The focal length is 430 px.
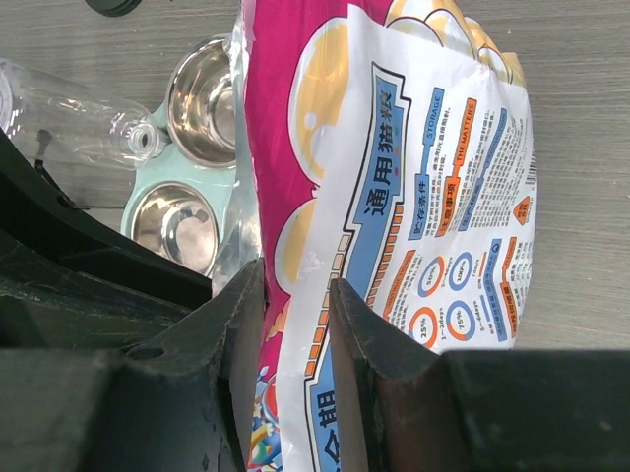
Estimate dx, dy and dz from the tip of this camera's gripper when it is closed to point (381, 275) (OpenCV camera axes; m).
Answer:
(0.034, 0.000, 0.036)

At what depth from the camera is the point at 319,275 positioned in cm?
15.4

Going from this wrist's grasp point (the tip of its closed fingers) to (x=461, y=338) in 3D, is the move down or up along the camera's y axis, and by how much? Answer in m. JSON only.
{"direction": "down", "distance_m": 0.045}

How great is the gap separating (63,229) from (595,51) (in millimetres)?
421

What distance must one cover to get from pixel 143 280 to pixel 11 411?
0.419 feet

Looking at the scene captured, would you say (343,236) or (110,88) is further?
(110,88)

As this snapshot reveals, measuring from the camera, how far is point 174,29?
499 millimetres

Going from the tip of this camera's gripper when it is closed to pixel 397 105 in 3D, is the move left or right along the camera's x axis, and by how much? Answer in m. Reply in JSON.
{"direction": "right", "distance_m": 0.037}

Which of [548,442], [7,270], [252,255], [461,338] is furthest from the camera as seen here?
[461,338]

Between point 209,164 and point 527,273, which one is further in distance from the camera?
point 209,164

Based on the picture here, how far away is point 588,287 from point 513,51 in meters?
0.22

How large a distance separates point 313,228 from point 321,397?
77 mm

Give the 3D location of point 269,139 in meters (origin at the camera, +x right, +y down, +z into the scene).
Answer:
(-0.014, -0.028, 0.125)

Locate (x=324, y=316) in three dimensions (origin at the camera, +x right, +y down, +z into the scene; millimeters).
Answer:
(4, 31, 165)

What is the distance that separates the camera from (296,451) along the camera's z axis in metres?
0.17

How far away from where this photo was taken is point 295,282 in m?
0.15

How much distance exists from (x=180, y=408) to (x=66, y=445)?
0.02m

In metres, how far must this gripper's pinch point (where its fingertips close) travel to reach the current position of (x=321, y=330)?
0.03

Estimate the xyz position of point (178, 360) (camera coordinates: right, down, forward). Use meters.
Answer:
(-0.025, 0.022, 0.076)

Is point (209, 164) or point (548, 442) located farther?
point (209, 164)

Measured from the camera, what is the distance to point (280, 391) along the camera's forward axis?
16.2 cm

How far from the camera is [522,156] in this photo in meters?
0.24

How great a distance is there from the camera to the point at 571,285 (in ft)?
1.23

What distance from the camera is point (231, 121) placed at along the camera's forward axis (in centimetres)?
46.5

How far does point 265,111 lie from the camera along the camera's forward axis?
0.399 ft

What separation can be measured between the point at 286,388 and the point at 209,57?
0.38 meters

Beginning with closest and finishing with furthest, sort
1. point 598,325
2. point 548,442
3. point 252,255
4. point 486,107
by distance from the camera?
point 548,442 < point 252,255 < point 486,107 < point 598,325
